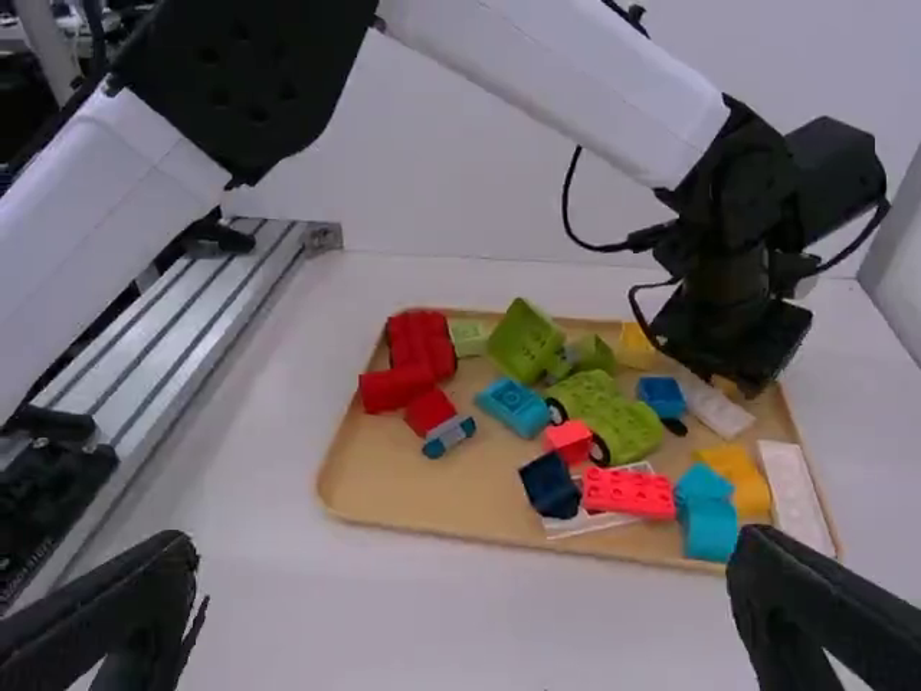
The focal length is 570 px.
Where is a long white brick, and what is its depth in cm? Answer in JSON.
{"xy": [797, 497], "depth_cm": 41.0}
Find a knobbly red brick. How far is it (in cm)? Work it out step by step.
Location: (626, 491)
Edge pixels: (627, 514), (632, 470)
Apparent size = √((632 − 627)² + (514 − 470)²) = 44 px
Real size ≈ 3.3 cm
Depth = focal length × real size / apparent size = 570 × 3.3 / 44 = 42.8 cm
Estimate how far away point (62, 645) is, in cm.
6.5
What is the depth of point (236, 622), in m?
0.364
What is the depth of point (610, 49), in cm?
24.6
